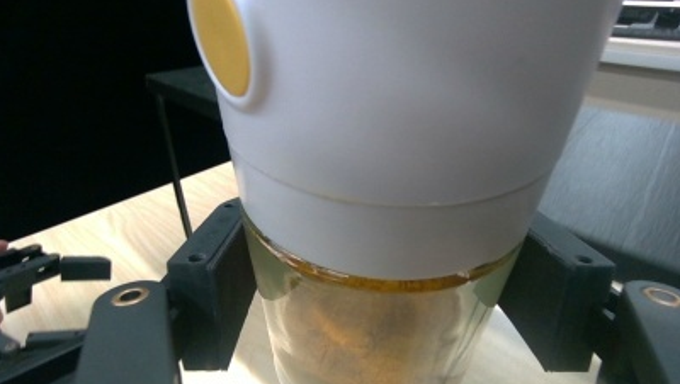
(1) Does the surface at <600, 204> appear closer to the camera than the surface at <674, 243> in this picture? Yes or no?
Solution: no
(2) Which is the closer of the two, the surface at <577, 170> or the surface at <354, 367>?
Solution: the surface at <354, 367>
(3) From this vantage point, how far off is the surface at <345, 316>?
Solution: 66 millimetres
